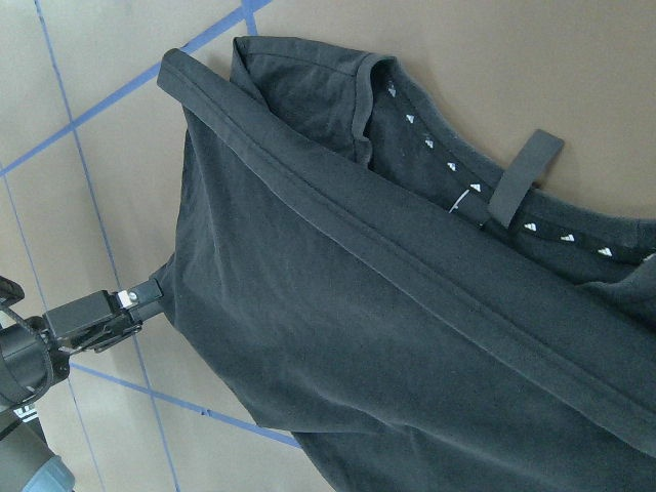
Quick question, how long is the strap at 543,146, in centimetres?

about 5.2 centimetres

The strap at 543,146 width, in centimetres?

about 1.4 centimetres

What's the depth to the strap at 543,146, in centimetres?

about 24.7 centimetres

